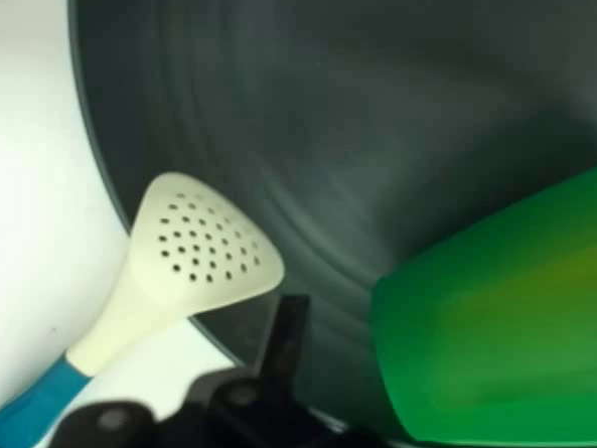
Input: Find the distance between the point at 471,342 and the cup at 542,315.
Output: 20 mm
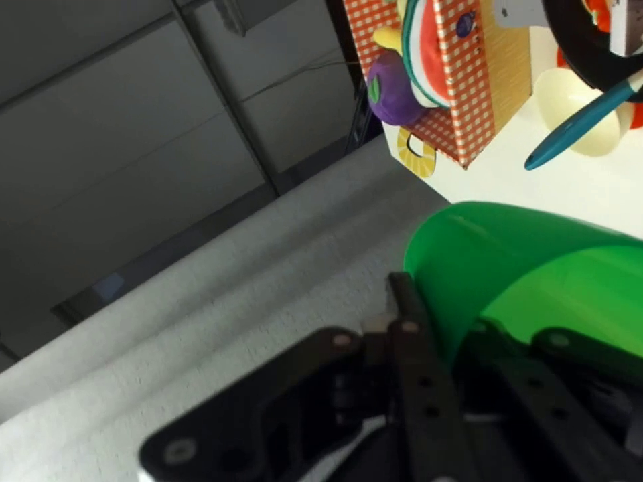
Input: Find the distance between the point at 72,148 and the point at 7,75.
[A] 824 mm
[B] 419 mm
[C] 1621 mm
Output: [B]
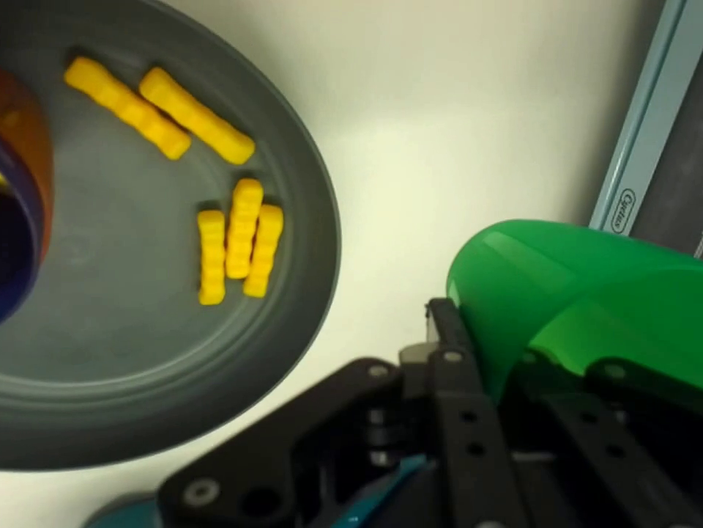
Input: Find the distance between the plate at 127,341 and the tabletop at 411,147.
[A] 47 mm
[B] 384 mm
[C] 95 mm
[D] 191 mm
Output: [D]
